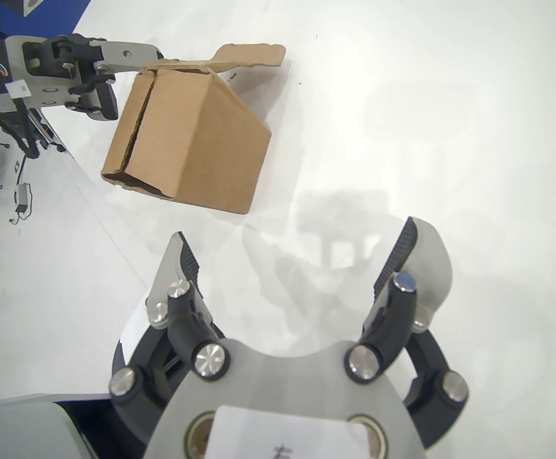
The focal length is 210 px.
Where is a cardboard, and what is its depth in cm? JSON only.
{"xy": [188, 142], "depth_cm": 11.8}
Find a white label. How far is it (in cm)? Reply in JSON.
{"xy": [240, 432], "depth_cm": 4.4}
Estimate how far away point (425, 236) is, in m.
0.083
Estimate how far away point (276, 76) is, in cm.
19.2
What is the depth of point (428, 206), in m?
0.144
